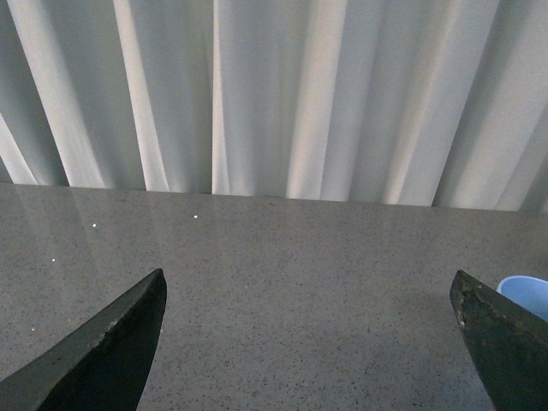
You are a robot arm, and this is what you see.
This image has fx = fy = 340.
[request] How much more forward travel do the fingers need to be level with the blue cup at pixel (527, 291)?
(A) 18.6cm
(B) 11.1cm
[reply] (A)
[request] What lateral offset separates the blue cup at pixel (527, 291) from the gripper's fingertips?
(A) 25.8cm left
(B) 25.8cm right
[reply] (B)
